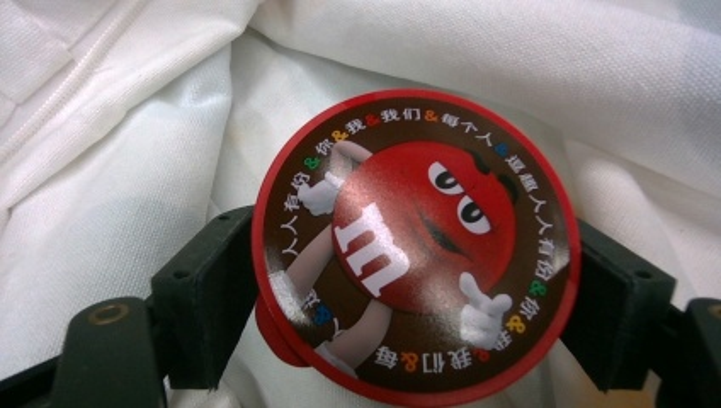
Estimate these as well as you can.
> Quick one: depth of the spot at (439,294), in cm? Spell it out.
six centimetres
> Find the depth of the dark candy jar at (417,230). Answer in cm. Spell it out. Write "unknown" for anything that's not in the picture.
seven centimetres
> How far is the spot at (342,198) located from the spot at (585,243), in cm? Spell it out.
five centimetres
